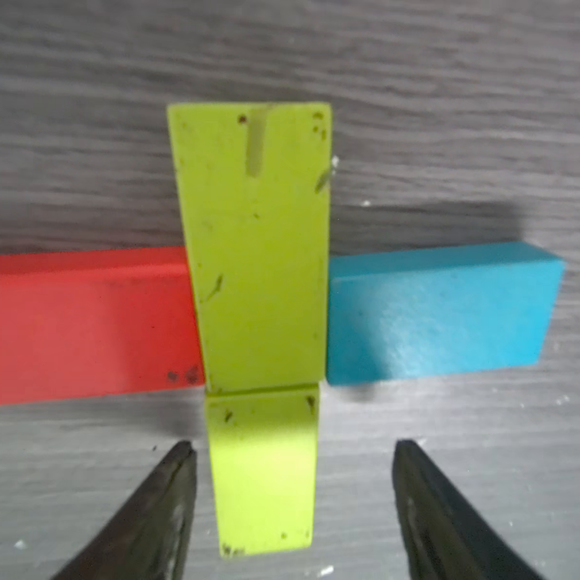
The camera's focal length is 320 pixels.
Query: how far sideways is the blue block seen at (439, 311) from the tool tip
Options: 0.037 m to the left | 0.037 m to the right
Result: 0.037 m to the right
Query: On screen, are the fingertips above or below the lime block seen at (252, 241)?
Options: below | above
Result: below
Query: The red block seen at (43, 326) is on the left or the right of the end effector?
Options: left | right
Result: left
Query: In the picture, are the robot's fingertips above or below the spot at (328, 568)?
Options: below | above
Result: above
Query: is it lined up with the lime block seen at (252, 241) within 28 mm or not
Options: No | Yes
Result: No
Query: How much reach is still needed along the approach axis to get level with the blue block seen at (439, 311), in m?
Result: 0.006 m.
